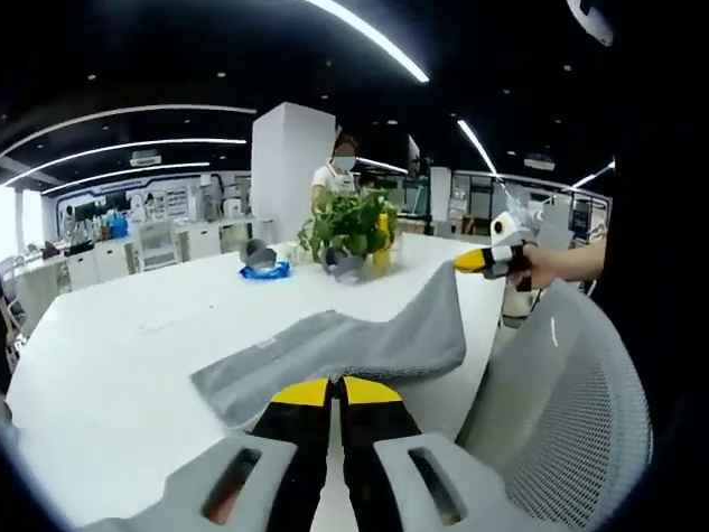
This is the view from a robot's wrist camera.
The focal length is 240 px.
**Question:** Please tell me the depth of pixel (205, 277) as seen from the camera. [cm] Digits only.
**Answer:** 74.3

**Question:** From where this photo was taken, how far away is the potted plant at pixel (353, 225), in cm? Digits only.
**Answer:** 80.1

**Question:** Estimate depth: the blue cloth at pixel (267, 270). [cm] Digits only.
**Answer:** 75.8

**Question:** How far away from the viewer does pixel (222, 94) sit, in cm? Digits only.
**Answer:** 241.9

